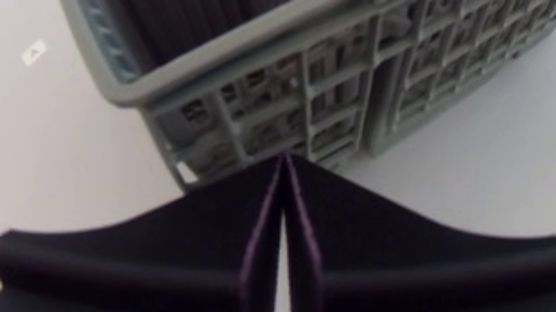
[request] Where along the depth axis is point <477, 115>, counting from the camera? Give it in millimetres. Just the number.
[reply] 180
[request] Need the farther of point <546, 198> and the small sticker near <34, 51> from the camera.
[reply] small sticker near <34, 51>
[request] Which is farther from the spot the photo was taken from, the basket wall near <354, 13> or point <540, 257>?
[reply] basket wall near <354, 13>
